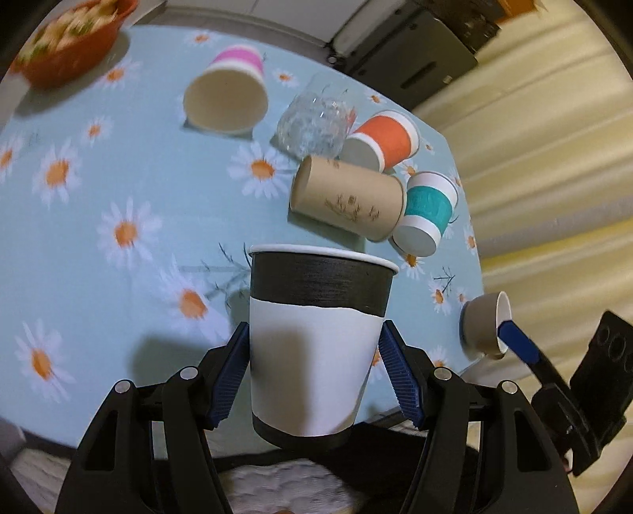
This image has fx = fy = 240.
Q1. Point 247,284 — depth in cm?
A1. Around 18.5 cm.

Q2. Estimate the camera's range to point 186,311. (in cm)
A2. Around 15.6 cm.

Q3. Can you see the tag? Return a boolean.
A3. False

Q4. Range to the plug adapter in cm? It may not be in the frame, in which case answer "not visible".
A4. not visible

